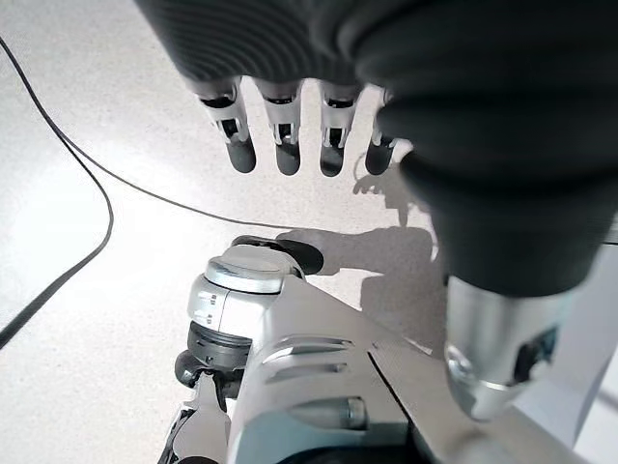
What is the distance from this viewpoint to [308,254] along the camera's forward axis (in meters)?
0.648

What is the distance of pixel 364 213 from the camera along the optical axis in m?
0.690

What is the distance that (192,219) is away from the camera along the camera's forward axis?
60.8 cm

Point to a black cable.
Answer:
[95, 253]

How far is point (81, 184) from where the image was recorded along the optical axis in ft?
1.884

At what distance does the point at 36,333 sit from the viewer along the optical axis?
0.581 m

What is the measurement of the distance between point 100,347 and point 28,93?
497mm

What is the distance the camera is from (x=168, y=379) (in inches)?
24.40

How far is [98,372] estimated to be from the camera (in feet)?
1.975

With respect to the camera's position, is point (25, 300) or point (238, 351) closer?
point (238, 351)

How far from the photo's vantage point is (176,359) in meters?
0.604

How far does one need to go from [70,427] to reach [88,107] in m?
0.630

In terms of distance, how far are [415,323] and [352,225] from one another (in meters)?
0.287

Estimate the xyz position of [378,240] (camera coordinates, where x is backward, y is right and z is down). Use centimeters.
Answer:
(-69.8, 17.4, -3.5)

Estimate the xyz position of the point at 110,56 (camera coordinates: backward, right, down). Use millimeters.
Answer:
(-568, -366, -374)

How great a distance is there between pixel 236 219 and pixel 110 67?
0.362 metres

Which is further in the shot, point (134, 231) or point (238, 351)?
point (134, 231)
